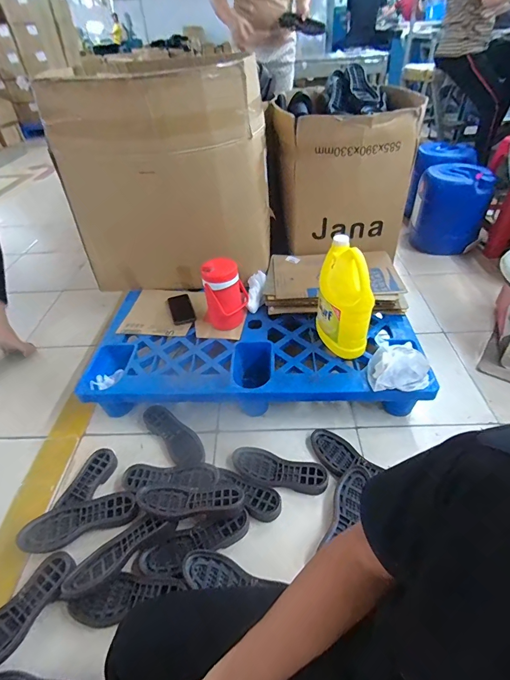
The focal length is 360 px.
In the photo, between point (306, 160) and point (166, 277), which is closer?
point (306, 160)

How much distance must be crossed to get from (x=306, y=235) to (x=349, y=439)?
75.5cm

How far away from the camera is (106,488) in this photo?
2.951ft

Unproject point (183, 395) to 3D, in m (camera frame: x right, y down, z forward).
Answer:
(-0.199, 0.153, 0.989)

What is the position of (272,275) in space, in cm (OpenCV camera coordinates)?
(6.2, -22.9, 126.4)

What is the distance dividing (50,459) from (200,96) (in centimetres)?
105.4

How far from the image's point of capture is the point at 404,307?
1.158 m

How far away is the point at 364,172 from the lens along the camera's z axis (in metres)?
1.164

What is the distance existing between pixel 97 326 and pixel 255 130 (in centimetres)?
94.7

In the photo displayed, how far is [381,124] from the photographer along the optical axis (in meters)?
1.058

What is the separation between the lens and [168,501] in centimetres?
83.2

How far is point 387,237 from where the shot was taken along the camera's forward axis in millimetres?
1311

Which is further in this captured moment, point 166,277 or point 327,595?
point 166,277

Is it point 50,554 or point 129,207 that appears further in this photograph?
point 129,207

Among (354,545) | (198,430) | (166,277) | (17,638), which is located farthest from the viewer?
(166,277)

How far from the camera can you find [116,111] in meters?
0.890

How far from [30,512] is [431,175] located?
6.332 ft

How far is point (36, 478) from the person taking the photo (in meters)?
0.966

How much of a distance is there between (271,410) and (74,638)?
67.6cm

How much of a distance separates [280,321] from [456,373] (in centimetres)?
59.1

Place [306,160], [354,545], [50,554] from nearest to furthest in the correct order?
[354,545] < [50,554] < [306,160]

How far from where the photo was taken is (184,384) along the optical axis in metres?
1.010

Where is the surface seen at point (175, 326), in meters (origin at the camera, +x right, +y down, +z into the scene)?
(-0.268, -0.046, 1.195)
